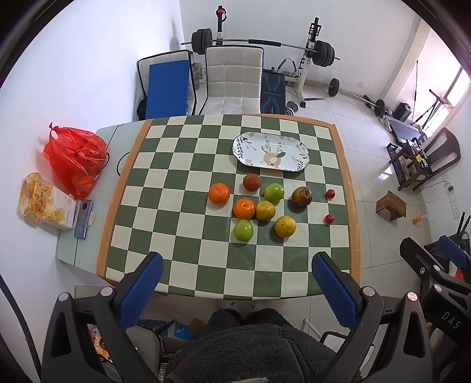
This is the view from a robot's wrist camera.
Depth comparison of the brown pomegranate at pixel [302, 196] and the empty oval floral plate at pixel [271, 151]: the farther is the empty oval floral plate.
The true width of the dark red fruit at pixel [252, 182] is 5.7 cm.
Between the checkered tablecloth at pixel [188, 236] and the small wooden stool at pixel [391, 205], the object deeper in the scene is the small wooden stool.
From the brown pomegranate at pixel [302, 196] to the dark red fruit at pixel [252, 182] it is 15.8 cm.
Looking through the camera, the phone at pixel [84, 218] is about 52.0 cm away.
